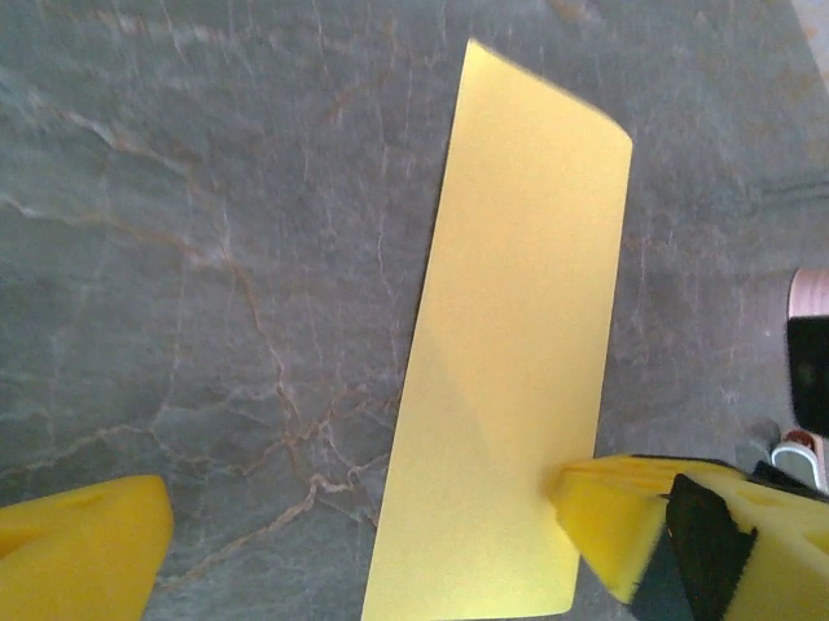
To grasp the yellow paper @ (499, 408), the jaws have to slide right.
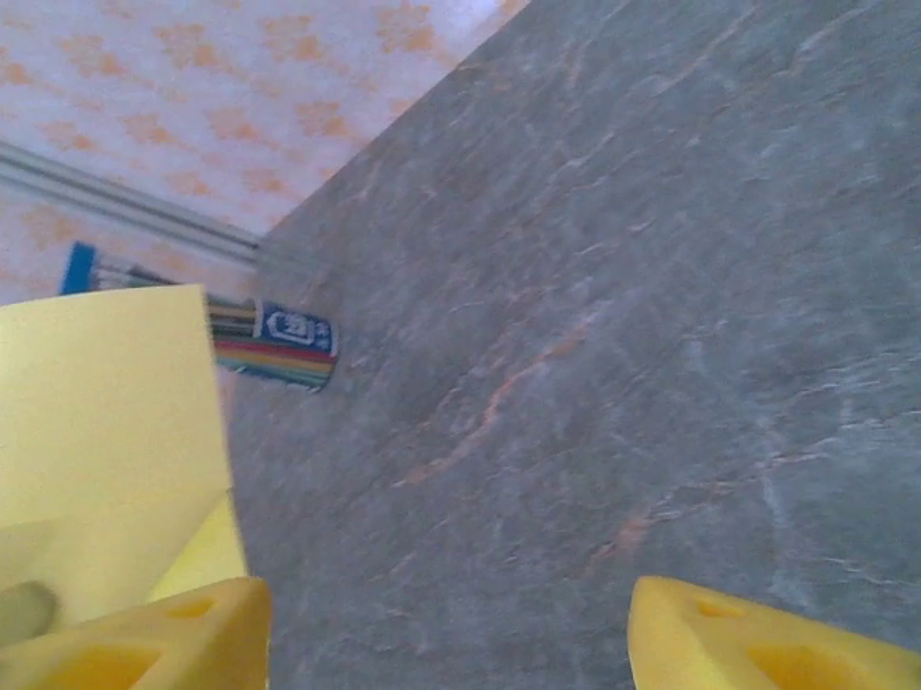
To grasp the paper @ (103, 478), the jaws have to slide left.
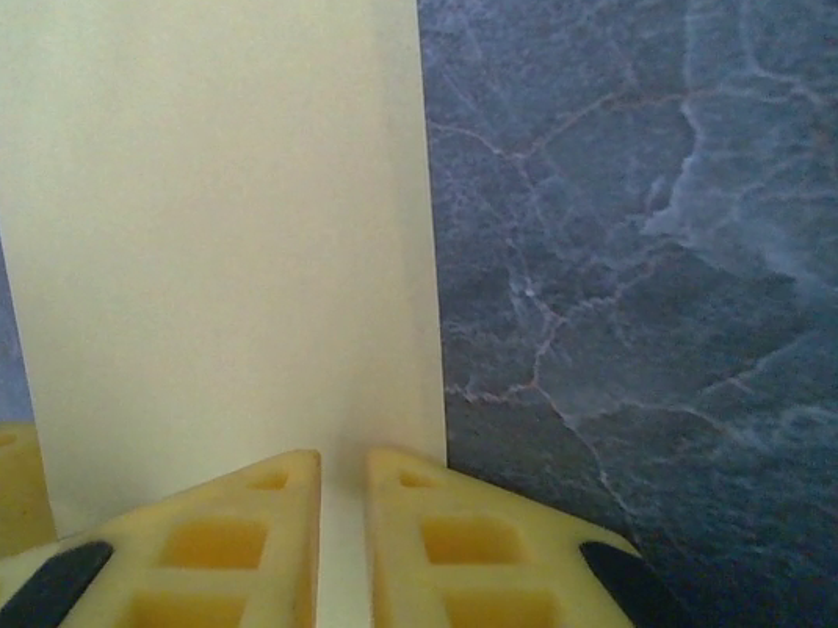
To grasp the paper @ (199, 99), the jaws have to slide left.
